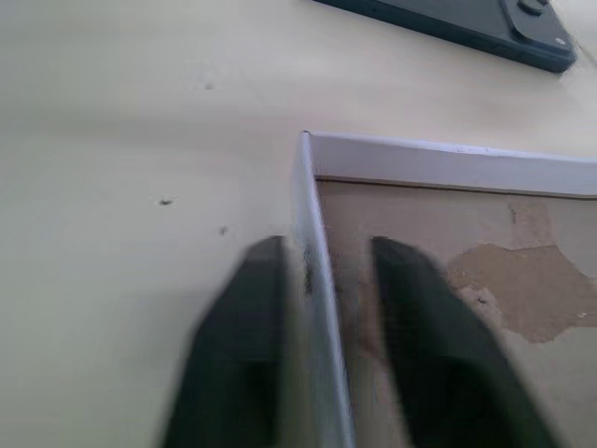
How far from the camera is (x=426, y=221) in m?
0.126

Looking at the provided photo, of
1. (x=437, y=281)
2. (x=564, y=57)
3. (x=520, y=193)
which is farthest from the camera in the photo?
(x=564, y=57)

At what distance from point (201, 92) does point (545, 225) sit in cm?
14.0

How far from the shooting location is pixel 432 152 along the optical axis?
0.398ft

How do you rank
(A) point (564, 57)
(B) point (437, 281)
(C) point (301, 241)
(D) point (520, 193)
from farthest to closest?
1. (A) point (564, 57)
2. (D) point (520, 193)
3. (C) point (301, 241)
4. (B) point (437, 281)

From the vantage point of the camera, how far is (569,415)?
0.109m

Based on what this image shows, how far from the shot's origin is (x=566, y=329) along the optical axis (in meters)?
0.120

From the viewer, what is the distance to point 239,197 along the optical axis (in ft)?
0.393

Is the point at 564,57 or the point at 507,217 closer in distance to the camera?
the point at 507,217

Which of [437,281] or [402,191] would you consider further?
[402,191]

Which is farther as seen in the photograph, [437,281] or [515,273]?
[515,273]

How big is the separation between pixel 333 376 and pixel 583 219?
134mm

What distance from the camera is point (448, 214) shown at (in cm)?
13.0

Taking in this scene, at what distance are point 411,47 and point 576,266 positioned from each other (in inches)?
5.20

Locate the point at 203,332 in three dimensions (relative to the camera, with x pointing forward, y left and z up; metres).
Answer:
(0.065, 0.016, -0.019)

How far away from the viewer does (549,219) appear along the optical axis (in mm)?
141

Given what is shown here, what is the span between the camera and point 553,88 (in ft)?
0.695

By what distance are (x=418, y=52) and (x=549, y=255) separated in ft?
0.400

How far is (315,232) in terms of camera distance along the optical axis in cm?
9.1

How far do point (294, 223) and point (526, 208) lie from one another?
9.3 centimetres

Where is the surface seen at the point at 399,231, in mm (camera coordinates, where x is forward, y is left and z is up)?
(121, -35, -3)

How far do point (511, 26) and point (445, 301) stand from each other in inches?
8.54

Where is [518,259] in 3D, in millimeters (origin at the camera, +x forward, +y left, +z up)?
(128, -78, -12)
